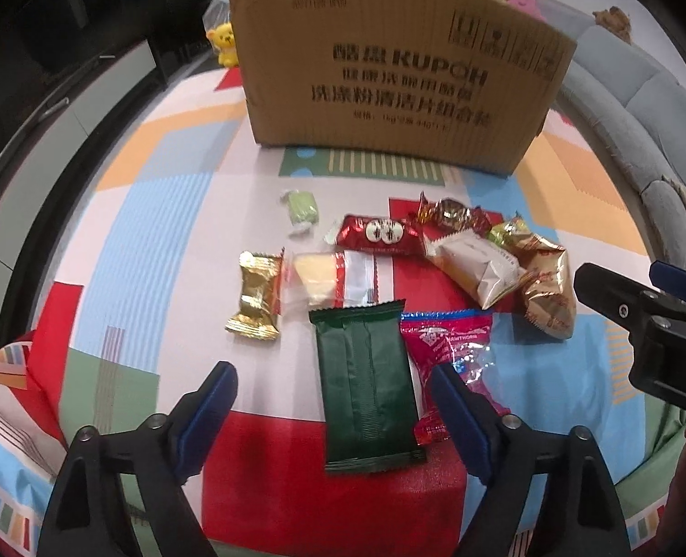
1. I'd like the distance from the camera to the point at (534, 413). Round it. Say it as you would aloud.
Thirteen centimetres.
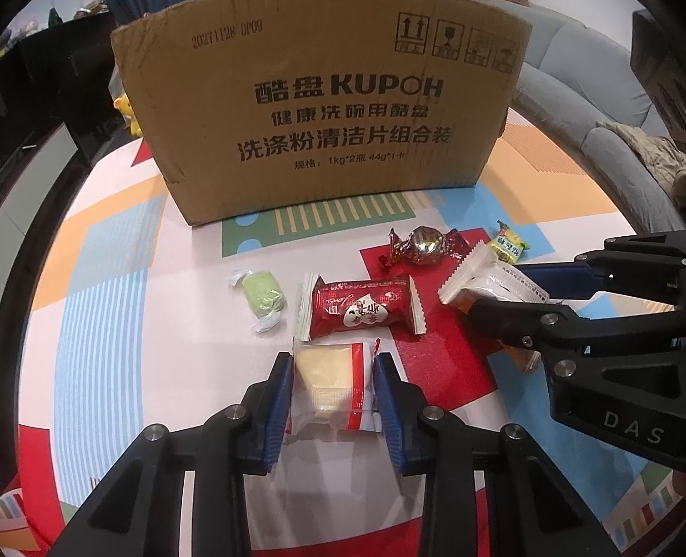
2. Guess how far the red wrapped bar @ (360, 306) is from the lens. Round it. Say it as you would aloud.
Thirteen centimetres.
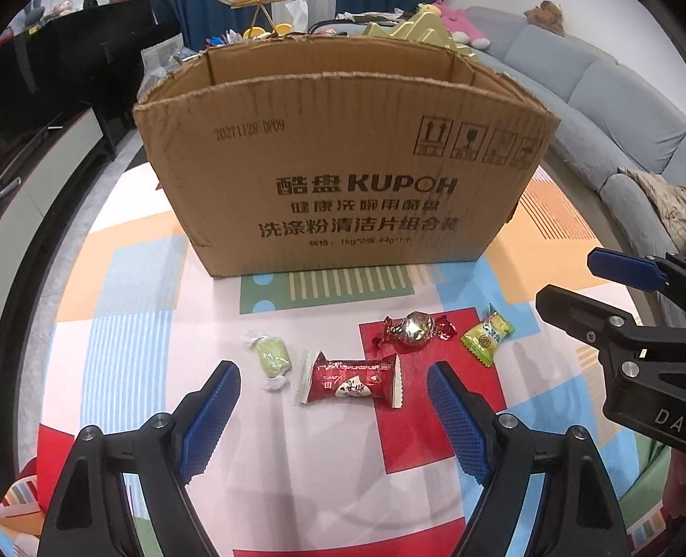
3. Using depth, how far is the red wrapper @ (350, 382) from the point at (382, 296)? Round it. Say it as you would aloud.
Eight centimetres.
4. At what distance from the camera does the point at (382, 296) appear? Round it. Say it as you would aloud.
Twenty-one centimetres.
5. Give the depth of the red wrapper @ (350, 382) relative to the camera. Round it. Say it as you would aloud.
Fifteen centimetres.
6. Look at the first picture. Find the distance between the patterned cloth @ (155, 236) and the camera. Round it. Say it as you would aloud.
Eighteen centimetres.
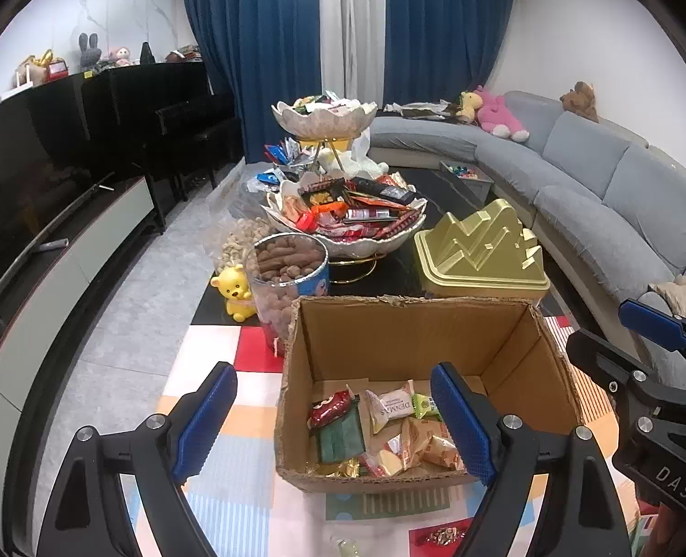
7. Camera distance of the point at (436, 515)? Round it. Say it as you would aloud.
Twenty centimetres.
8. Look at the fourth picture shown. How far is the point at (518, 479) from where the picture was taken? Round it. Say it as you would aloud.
Five centimetres.
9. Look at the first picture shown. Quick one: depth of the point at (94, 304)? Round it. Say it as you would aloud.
Sixteen centimetres.
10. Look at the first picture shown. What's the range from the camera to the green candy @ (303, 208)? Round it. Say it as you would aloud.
Eighteen centimetres.
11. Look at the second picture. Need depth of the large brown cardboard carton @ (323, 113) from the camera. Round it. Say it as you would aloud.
Thirteen centimetres.
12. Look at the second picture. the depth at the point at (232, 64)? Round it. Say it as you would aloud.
Nine centimetres.
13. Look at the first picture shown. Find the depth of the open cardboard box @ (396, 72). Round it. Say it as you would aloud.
Fourteen centimetres.
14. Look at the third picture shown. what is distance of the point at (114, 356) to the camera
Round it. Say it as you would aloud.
Seventeen centimetres.
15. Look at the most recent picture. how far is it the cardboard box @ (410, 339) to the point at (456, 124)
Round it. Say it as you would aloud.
Two hundred seventeen centimetres.
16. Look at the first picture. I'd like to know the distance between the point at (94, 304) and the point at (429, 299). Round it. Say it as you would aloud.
Twenty-five centimetres.
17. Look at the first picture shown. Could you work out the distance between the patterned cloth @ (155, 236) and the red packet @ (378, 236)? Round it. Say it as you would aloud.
Seventeen centimetres.
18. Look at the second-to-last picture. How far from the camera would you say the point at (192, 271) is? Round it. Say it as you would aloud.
Twenty-two centimetres.
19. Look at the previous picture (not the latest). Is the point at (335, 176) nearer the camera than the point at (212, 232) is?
Yes.
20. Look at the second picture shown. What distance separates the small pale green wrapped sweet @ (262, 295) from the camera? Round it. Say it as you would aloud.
Fourteen centimetres.
